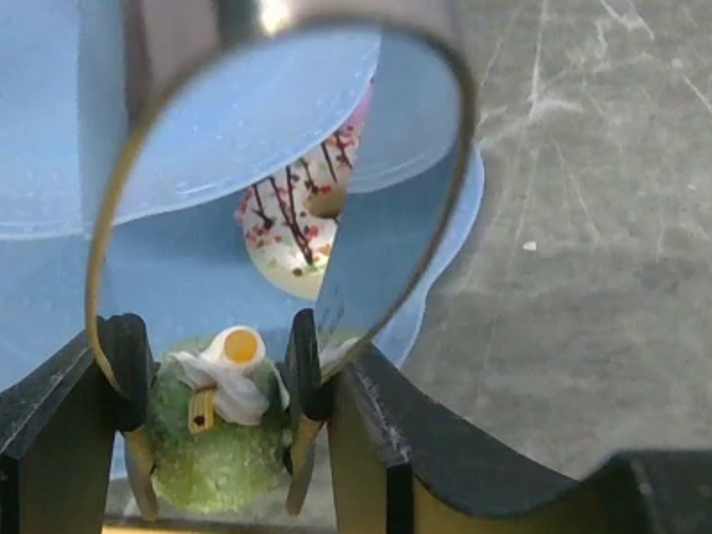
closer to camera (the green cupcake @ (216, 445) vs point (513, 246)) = the green cupcake @ (216, 445)
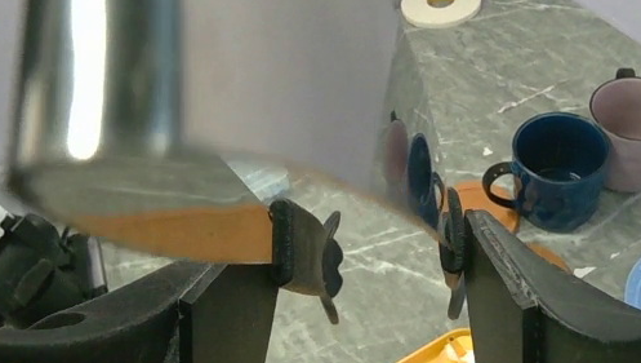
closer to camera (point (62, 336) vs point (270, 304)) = point (62, 336)
